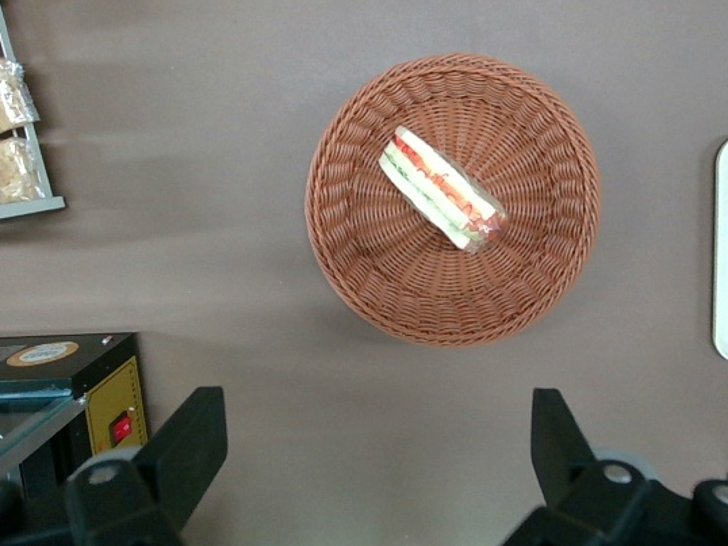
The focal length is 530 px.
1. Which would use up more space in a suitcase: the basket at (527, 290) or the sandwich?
the basket
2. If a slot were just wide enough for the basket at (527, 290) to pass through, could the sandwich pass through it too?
yes
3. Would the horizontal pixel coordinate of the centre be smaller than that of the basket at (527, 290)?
yes
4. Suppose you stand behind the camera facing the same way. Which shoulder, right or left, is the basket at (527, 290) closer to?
right
